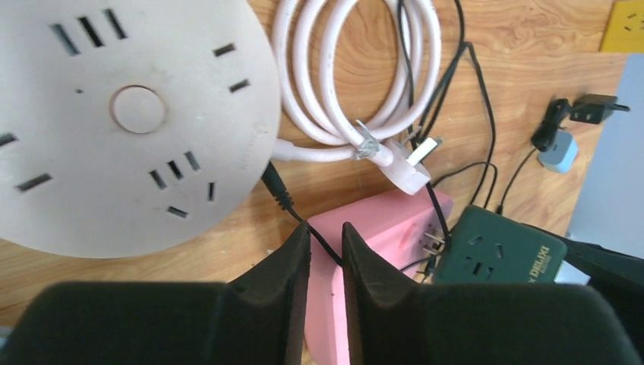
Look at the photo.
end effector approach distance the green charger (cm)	1
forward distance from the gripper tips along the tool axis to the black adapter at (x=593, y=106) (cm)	27
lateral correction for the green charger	right
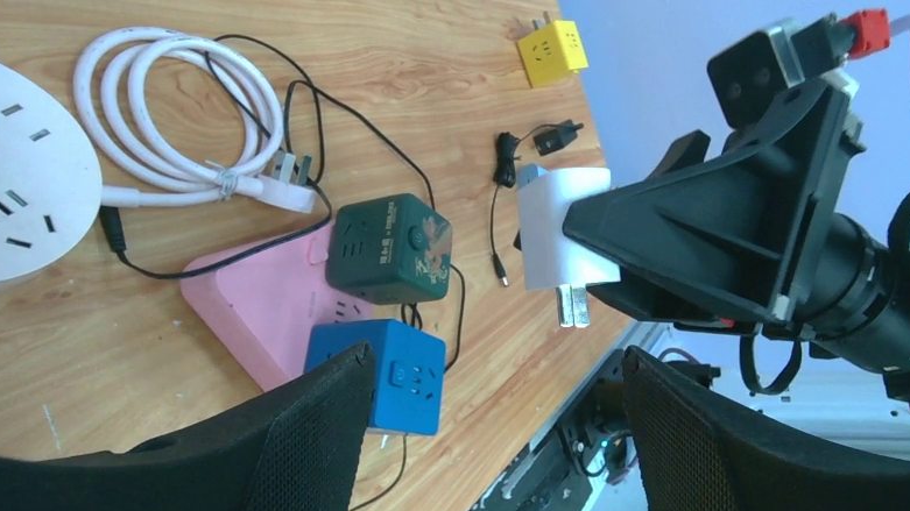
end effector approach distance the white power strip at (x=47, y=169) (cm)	10
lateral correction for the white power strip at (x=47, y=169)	left
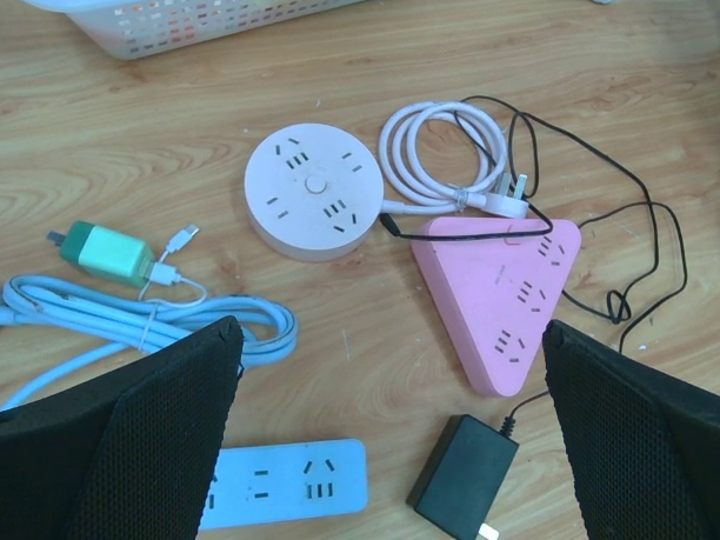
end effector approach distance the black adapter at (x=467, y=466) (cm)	3
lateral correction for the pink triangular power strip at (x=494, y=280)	right
